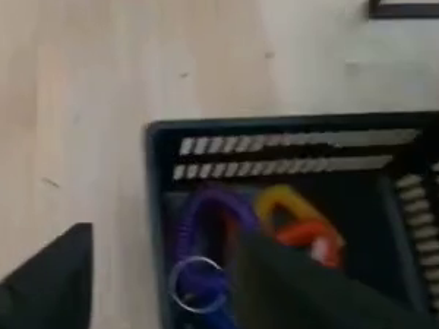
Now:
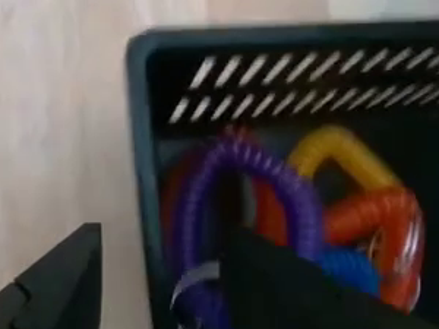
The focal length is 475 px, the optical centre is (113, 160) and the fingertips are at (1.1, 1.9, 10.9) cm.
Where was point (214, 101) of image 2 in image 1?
[200, 166]
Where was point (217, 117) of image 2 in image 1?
[204, 177]
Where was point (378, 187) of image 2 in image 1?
[308, 219]
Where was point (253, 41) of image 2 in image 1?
[223, 126]
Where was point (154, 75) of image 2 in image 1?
[159, 147]
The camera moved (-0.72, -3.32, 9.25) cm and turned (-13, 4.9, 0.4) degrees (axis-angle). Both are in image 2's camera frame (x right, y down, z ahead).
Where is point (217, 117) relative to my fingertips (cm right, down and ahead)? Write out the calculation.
In image 1: (204, 177)
Lens distortion: small
Corrected for the turn = (204, 177) rotated by (13, -4.9, -0.4) degrees = (163, 68)
Parallax in x = 163 − 217 = -54 px
Pixels from centre = 163 − 113 = 50 px
Depth = (focal length × move right − pixels from centre × move ahead) / parallax = (475 × (-0.72) − 50 × 9.25) / (-54) = (-342 − 462.5) / (-54) = -804.5 / (-54) = 14.9 cm
Right of the camera = (x − centre x) × depth / focal length = (217 − 113) × 14.9 / 475 = 3.3 cm
Down from the camera = (y − centre y) × depth / focal length = (117 − 160) × 14.9 / 475 = -1.3 cm
Offset = (right, down, depth) − fingertips = (3.3, -1.3, 14.9) − (1.1, 1.9, 10.9) = (2.2, -3.2, 4.0) cm
Between the fingers? no
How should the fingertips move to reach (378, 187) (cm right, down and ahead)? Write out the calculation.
In image 1: (308, 219)
Lens distortion: small
Corrected for the turn = (308, 219) rotated by (13, -4.9, -0.4) degrees = (262, 109)
Parallax in x = 262 − 378 = -116 px
Pixels from centre = 262 − 113 = 149 px
Depth = (focal length × move right − pixels from centre × move ahead) / parallax = (475 × (-0.72) − 149 × 9.25) / (-116) = (-342 − 1378.25) / (-116) = -1720.25 / (-116) = 14.8 cm
Right of the camera = (x − centre x) × depth / focal length = (378 − 113) × 14.8 / 475 = 8.3 cm
Down from the camera = (y − centre y) × depth / focal length = (187 − 160) × 14.8 / 475 = 0.8 cm
Offset = (right, down, depth) − fingertips = (8.3, 0.8, 14.8) − (1.1, 1.9, 10.9) = (7.2, -1.1, 3.9) cm
Between the fingers? no
